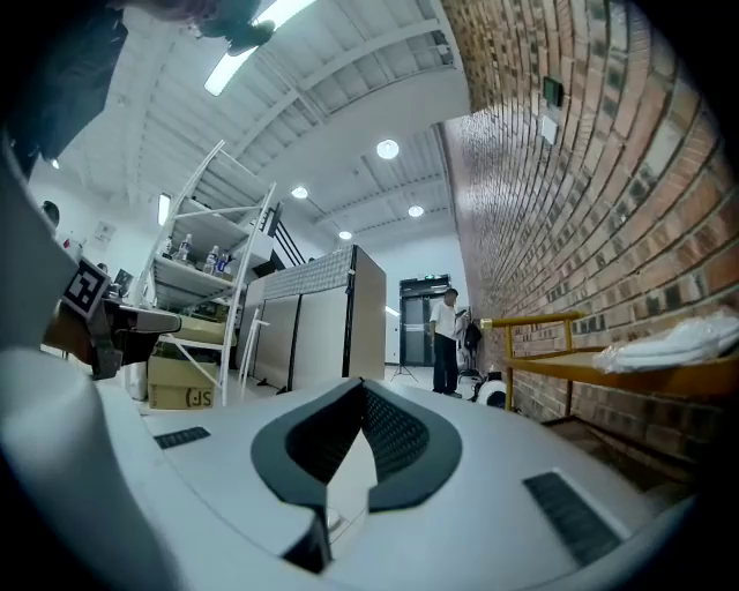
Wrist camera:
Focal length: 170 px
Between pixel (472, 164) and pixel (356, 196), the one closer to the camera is pixel (472, 164).
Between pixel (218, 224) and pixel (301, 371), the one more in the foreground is pixel (218, 224).
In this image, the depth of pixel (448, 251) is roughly 5.85 meters.
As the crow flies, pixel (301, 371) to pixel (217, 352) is 2.16 meters.
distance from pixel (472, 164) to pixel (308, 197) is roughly 5.92 meters
